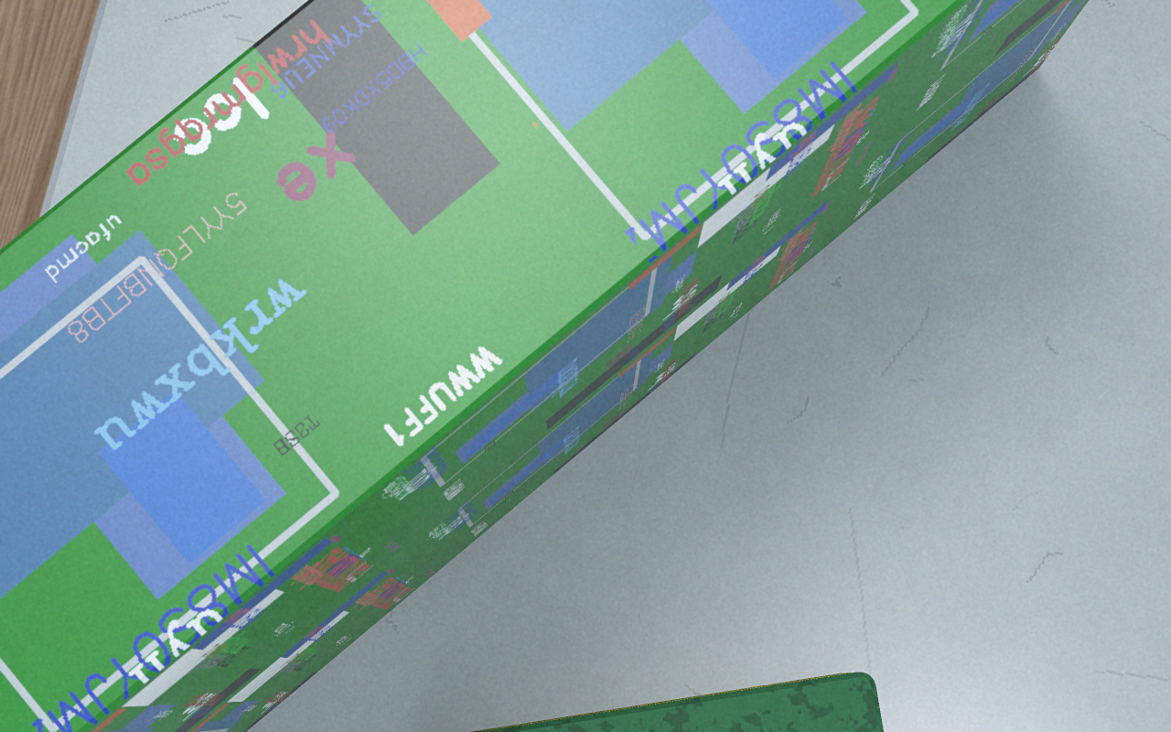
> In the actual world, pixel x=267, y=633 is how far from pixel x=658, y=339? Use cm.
9 centimeters
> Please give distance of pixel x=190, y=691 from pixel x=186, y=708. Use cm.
2 centimeters
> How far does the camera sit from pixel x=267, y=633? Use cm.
40 centimeters
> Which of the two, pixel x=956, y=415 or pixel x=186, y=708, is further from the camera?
Pixel x=956, y=415
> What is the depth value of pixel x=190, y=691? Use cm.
39 centimeters
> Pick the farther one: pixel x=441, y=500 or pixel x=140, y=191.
Pixel x=441, y=500
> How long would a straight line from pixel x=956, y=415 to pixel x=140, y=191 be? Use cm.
24 centimeters
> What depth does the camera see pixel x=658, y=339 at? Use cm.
45 centimeters
